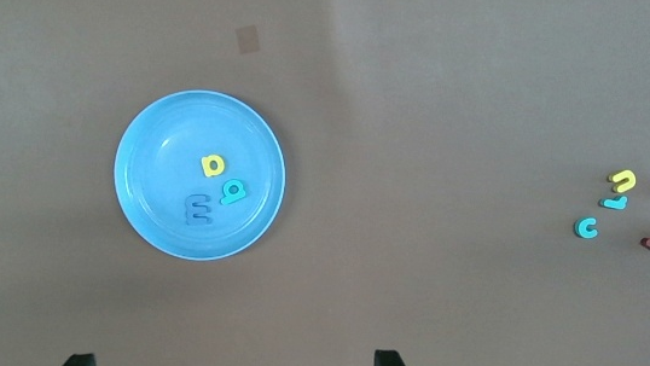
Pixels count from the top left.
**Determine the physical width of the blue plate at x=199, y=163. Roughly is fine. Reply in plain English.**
Just about 8 inches.

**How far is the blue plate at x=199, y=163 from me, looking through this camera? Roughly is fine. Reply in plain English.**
It's 22 inches away.

